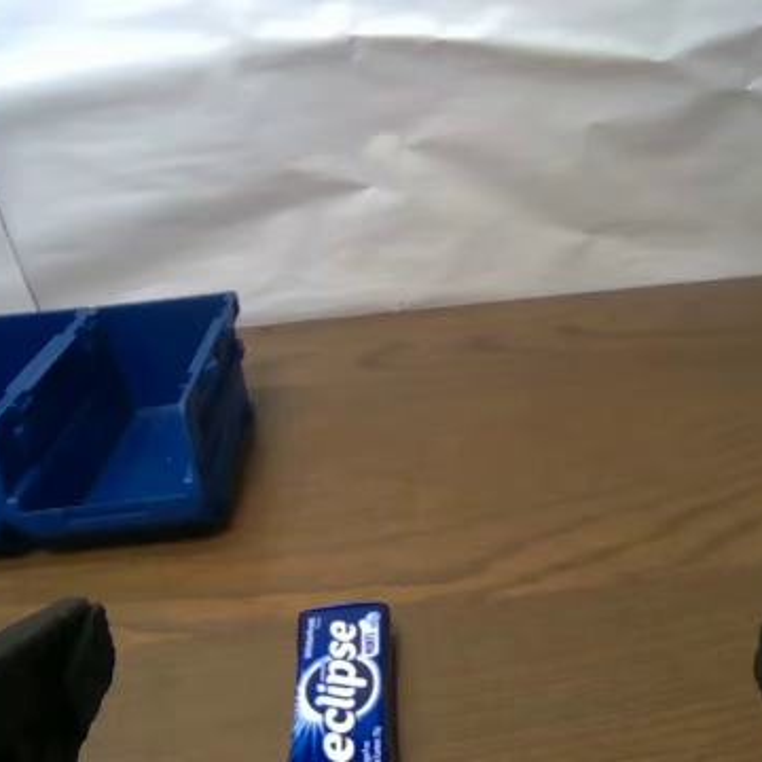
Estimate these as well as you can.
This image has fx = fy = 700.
<question>how far up or down should you move the gripper, in its own frame, to line up on the blue pack? Tell me briefly.</question>
<answer>148 mm down in the tool frame.</answer>
<question>Sideways, where's the blue pack compared to the fingertips? Tell me briefly.</question>
<answer>40 mm to the left.</answer>
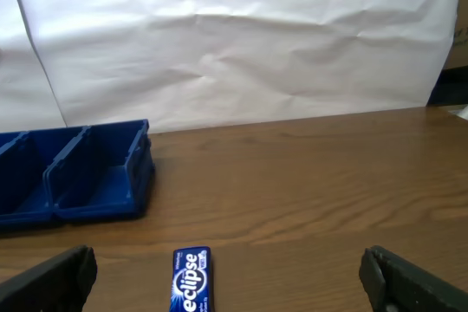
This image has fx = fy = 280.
<question>how far up or down should you move the gripper, in its own frame, to line up on the blue pack? Tell me briefly.</question>
<answer>150 mm down in the tool frame.</answer>
<question>Sideways, where's the blue pack compared to the fingertips? Tell me briefly.</question>
<answer>39 mm to the left.</answer>
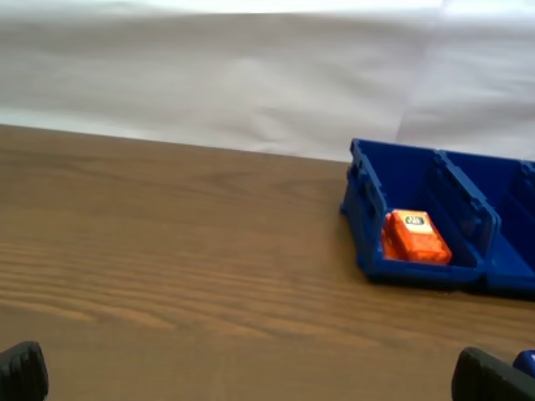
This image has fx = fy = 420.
<question>Sideways, where's the orange candy pack compared to the fingertips? Tell me briefly.</question>
<answer>136 mm to the right.</answer>
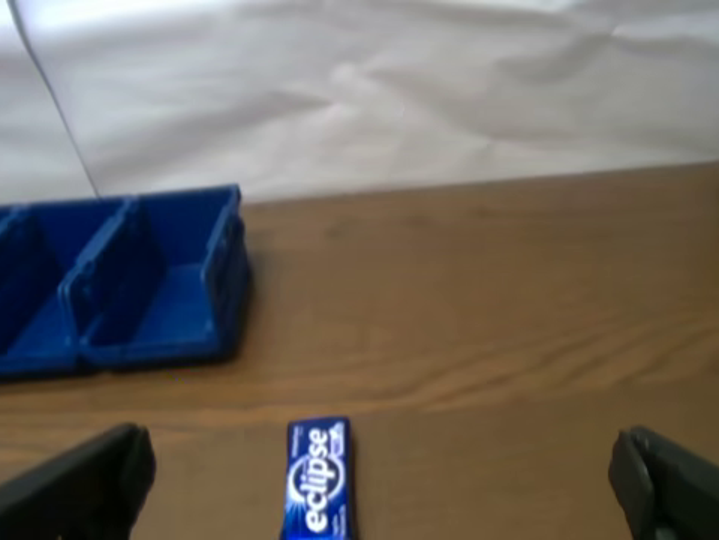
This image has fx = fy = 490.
<question>Sideways, where's the blue pack near [319, 512] compared to the fingertips? Tell me briefly.</question>
<answer>38 mm to the left.</answer>
